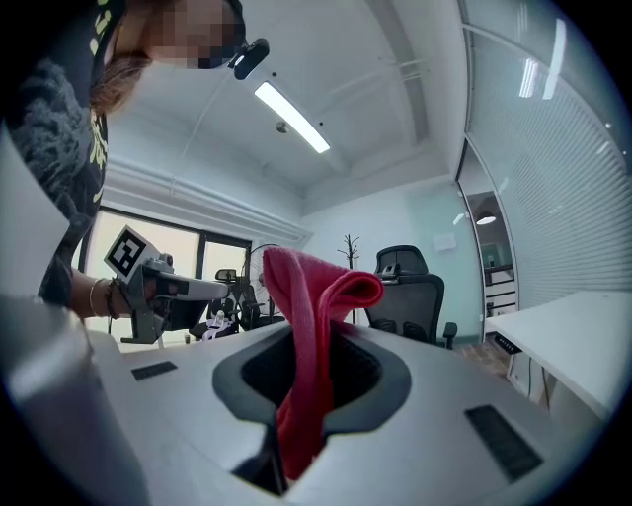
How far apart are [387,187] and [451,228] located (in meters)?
1.24

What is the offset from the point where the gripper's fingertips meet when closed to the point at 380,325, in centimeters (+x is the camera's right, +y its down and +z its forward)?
(43.1, 44.6, 76.4)

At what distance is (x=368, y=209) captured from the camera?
2.47 meters

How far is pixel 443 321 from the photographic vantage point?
1508 millimetres

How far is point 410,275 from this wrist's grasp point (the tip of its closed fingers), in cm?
77.4

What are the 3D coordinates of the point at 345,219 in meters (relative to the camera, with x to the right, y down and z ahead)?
(0.540, -0.566, 2.720)

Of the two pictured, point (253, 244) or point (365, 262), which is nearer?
point (365, 262)

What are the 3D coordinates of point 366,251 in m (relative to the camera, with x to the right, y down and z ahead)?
(0.824, 0.025, 2.344)

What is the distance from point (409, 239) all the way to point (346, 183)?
5.634ft

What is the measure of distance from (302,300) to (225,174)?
9.422 ft

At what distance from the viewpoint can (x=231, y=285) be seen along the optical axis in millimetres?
2011

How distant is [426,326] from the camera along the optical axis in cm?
65.9

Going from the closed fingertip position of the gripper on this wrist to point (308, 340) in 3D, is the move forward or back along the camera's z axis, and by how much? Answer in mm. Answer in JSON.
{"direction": "back", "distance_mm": 27}

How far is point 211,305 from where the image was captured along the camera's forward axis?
173.7 cm

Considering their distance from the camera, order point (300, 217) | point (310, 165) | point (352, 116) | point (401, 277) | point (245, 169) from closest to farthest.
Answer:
point (401, 277) → point (352, 116) → point (245, 169) → point (310, 165) → point (300, 217)

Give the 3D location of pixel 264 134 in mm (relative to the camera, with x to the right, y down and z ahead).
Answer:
(-897, -1980, 2094)

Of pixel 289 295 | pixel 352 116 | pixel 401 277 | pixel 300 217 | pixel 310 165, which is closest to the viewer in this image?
pixel 289 295

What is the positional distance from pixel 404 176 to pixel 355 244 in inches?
58.18

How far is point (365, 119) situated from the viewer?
6.285 ft

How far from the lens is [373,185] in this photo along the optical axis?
2500 millimetres

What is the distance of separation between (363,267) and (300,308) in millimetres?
2391

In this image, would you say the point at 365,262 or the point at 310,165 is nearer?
the point at 365,262

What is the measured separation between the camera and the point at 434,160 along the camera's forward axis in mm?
1876

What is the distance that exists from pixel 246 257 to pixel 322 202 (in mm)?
1971

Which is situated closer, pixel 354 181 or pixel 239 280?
pixel 239 280

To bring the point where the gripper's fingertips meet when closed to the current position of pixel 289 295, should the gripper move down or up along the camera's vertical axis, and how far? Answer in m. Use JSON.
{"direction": "up", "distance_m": 0.025}

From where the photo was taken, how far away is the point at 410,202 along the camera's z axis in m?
2.04
